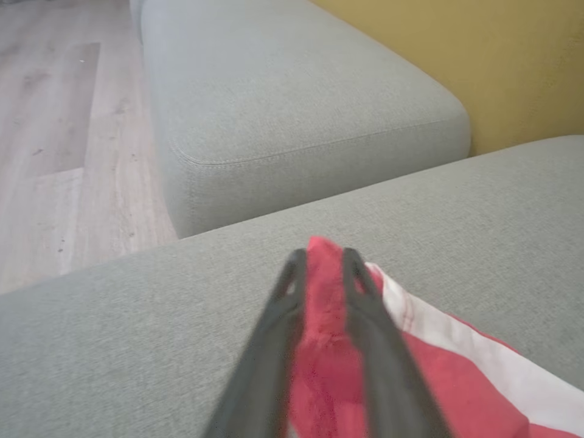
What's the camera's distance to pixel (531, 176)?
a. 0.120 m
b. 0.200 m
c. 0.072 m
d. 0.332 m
d
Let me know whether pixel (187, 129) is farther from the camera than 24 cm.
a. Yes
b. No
a
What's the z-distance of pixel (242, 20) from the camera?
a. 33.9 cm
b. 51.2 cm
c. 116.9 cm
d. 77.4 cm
d
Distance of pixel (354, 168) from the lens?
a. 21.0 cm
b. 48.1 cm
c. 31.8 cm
b
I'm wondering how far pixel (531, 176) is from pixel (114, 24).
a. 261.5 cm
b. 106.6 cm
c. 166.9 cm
a
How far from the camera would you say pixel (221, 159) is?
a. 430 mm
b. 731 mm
a
